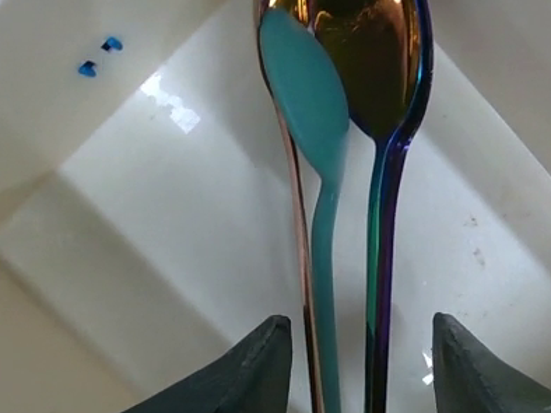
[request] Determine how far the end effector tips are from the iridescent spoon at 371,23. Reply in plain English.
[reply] From the fingertips, the distance to the iridescent spoon at 371,23 comes to 7.7 centimetres.
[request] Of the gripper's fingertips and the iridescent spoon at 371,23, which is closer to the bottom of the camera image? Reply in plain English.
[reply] The gripper's fingertips are nearer the bottom of the camera image than the iridescent spoon at 371,23.
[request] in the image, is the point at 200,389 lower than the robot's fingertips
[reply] Yes.
